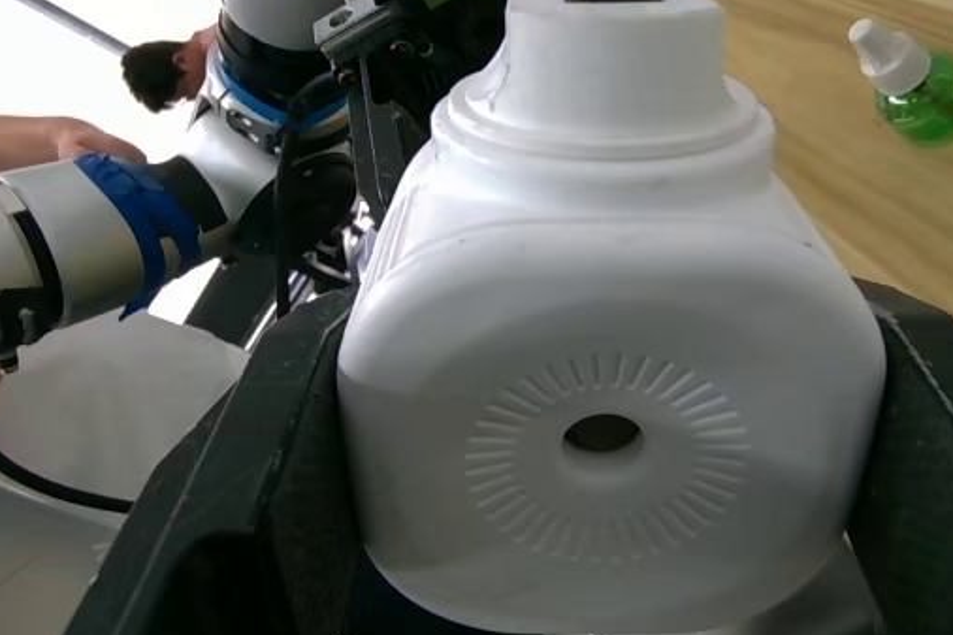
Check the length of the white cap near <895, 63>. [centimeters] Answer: 4.6 cm
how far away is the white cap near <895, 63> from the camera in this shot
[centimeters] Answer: 36.9 cm
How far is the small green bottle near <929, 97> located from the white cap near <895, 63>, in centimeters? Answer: 3.1 cm
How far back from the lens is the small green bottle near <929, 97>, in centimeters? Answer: 38.1 cm
